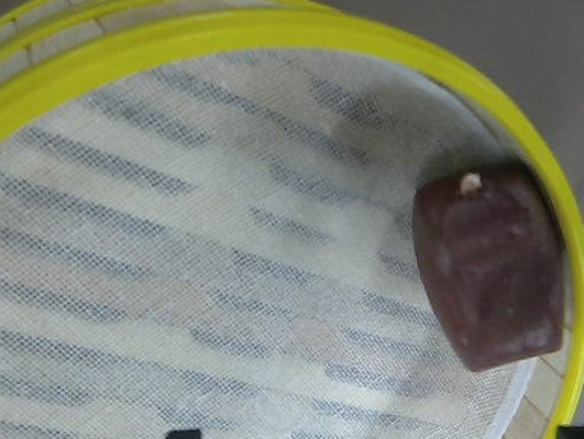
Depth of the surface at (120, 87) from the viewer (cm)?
approx. 17.2 cm
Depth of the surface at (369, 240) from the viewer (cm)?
approx. 22.3 cm
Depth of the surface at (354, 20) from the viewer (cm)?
approx. 16.0 cm
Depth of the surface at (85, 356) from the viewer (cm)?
approx. 20.5 cm
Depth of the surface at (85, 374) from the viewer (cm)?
approx. 20.7 cm
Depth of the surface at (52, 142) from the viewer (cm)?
approx. 17.3 cm
